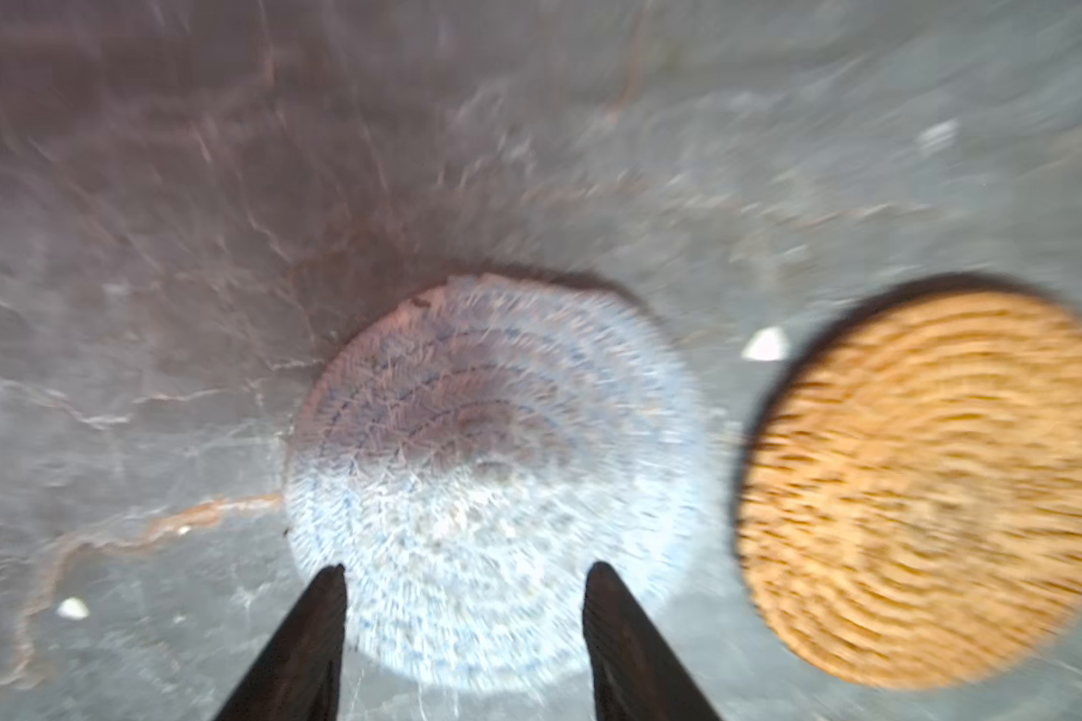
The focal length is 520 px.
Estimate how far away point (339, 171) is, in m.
0.118
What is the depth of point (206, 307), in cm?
12.3
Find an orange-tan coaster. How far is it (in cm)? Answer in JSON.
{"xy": [950, 472], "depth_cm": 13.4}
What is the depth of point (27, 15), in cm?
11.0
